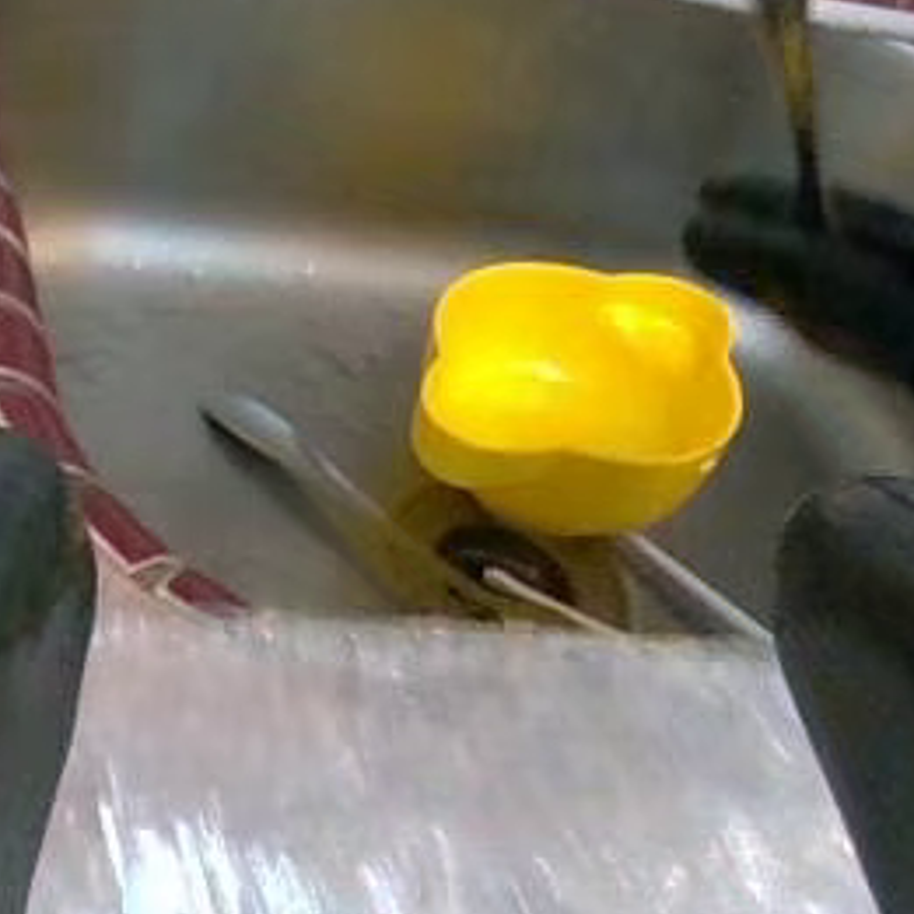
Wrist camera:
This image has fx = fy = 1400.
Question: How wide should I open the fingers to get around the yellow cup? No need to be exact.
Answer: 11 cm.

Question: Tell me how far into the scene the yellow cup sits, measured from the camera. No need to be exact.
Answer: 48 cm.

